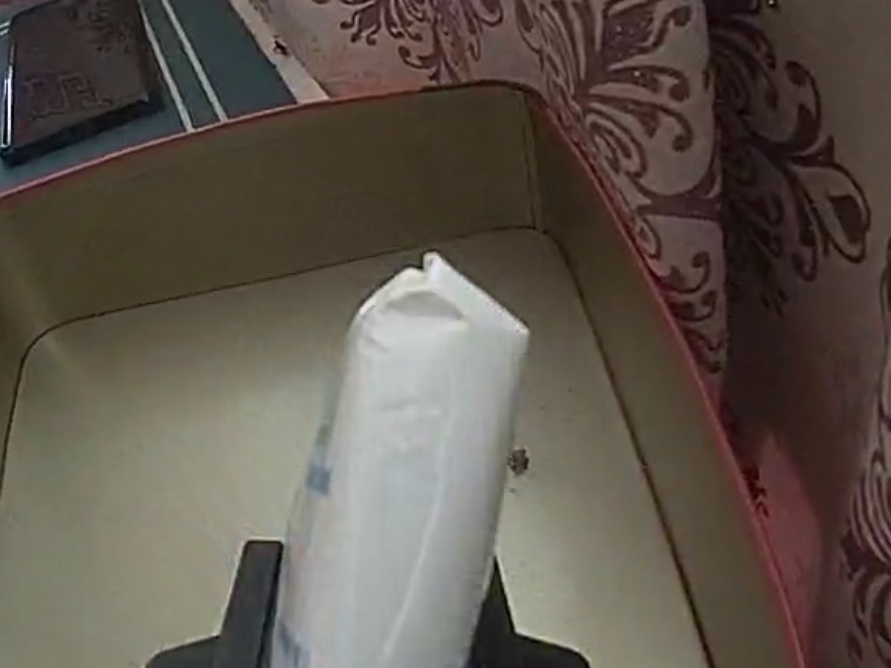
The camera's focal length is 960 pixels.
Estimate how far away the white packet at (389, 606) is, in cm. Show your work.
Physical size ~ 1.7 cm
Edge pixels: (282, 580), (472, 627)
Apparent size = sqrt((472 - 282)**2 + (627 - 580)**2) = 196 px
Depth = focal length * physical size / apparent size = 960 * 1.7 / 196 = 8.3 cm
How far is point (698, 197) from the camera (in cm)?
17.5
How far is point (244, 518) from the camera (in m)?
0.24
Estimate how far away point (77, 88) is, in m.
0.43
